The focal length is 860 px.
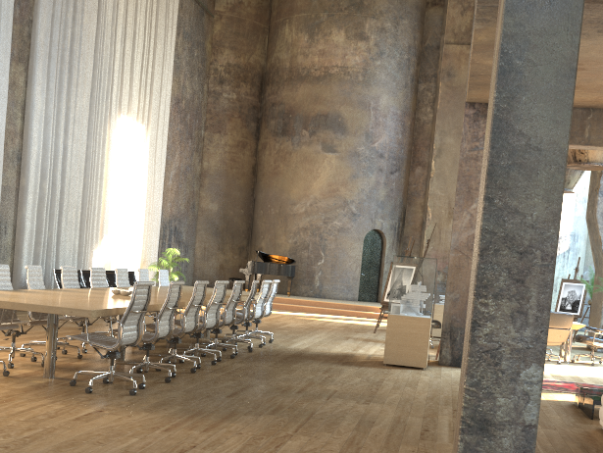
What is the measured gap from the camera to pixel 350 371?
10929mm

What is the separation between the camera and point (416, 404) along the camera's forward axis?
8576 mm

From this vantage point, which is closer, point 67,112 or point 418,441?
point 418,441

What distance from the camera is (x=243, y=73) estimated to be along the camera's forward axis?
93.1 feet

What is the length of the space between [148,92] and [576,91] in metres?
13.0

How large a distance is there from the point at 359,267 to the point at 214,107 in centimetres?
687

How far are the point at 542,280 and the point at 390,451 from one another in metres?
1.85

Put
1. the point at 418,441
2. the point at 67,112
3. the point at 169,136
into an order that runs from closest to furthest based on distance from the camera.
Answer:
1. the point at 418,441
2. the point at 67,112
3. the point at 169,136

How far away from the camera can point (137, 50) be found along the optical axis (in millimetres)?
21151

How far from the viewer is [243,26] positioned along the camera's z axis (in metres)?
28.4

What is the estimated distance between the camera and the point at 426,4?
93.5 ft

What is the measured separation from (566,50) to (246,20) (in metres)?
24.1

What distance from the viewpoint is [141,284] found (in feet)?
25.0

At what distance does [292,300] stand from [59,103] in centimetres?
971

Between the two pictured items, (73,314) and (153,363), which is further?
(153,363)

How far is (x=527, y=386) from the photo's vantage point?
5.07 meters

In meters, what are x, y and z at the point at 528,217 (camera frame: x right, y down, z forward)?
(1.33, -0.05, 5.13)

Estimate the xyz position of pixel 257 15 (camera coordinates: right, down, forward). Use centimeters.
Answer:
(-145, -677, 2872)

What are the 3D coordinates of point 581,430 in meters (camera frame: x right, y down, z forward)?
(2.58, 1.88, 7.89)

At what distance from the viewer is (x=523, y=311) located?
16.7 feet

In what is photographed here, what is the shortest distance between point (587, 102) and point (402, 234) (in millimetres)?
15992

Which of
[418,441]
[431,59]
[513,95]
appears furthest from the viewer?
[431,59]

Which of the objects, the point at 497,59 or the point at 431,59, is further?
the point at 431,59
